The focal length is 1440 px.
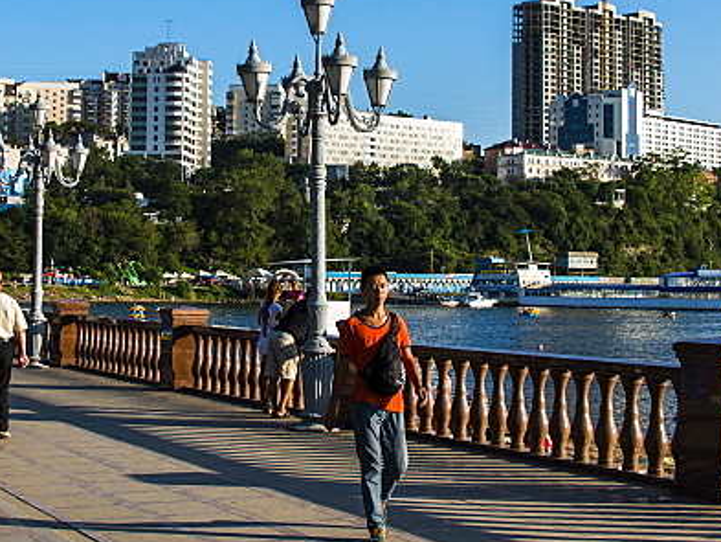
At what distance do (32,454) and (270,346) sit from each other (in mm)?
4257

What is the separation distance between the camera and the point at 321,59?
16.5m

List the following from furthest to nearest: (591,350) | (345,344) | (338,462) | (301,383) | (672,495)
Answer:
(591,350), (301,383), (338,462), (672,495), (345,344)

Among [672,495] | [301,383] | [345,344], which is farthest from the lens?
[301,383]

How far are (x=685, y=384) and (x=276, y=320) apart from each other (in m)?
7.35

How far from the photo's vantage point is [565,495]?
10744 millimetres

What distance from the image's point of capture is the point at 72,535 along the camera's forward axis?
357 inches

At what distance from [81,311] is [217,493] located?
15611 millimetres

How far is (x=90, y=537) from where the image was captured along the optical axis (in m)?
9.02

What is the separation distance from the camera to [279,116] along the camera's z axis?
1931 cm

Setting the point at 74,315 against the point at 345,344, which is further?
the point at 74,315

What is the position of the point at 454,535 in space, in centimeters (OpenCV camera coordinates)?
(58, 164, 911)

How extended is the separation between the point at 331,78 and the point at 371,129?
3.50 metres

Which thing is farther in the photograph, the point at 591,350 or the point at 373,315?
the point at 591,350

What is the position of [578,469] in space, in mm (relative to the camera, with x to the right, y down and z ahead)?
(1770, 1604, 11895)

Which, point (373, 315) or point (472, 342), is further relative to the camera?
point (472, 342)

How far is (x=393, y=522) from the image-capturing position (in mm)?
9565

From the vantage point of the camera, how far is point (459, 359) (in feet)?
45.9

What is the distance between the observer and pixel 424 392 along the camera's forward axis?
46.7ft

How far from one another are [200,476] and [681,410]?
3831mm

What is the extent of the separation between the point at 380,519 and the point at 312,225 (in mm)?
8536

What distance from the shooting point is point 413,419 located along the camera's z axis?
1444 cm

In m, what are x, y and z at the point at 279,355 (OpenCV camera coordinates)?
(-0.93, 0.96, 16.57)
